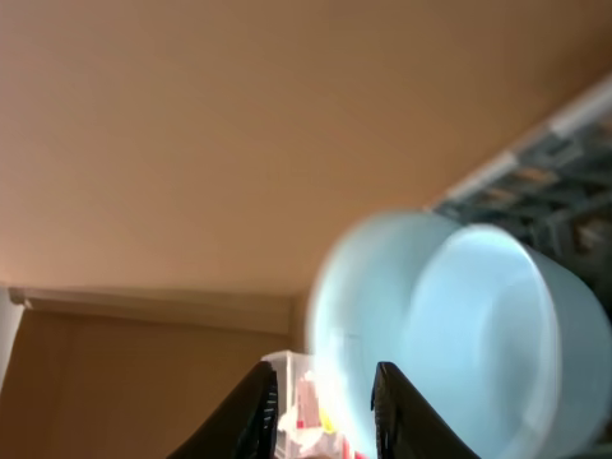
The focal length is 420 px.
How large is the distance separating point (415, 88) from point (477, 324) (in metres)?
0.19

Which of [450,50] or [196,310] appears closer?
[450,50]

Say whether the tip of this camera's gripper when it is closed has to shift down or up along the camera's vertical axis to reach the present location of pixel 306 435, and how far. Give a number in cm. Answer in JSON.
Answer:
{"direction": "down", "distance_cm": 30.8}

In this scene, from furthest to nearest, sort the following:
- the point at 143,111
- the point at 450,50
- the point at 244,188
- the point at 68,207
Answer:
the point at 68,207 > the point at 244,188 > the point at 143,111 > the point at 450,50

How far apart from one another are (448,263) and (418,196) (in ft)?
0.90

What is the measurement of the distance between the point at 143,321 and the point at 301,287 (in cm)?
47.1

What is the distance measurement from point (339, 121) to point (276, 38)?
0.11 metres

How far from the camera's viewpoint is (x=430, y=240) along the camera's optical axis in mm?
273

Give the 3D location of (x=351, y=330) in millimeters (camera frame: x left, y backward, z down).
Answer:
(-26, -236, 58)

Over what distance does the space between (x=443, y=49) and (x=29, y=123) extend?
375mm

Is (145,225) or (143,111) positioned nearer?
(143,111)

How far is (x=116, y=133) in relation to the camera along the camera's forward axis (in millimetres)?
408

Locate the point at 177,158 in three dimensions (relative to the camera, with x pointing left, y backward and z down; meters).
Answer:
(0.137, -0.450, -0.076)

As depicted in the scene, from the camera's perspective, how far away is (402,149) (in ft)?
1.36

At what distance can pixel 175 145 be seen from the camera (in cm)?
42.5

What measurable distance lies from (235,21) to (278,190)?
25.6 centimetres

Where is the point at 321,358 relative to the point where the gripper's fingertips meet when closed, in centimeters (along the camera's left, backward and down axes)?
(-0.5, -14.7, 4.1)

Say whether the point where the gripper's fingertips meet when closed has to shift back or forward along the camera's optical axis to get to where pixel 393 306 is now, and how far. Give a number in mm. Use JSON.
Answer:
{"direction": "forward", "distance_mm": 156}

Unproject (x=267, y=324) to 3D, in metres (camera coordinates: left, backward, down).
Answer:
(0.110, -1.198, 0.273)

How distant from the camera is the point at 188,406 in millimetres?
1099

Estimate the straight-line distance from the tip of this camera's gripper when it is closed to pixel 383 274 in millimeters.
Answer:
165

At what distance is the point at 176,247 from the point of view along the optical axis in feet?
2.46

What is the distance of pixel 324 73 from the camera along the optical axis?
31.5cm

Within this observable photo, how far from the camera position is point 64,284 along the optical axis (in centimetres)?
105.3

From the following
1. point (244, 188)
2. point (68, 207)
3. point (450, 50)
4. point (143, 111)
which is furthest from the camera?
point (68, 207)

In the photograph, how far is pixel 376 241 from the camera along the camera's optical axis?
0.862ft

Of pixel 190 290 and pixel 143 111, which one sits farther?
pixel 190 290
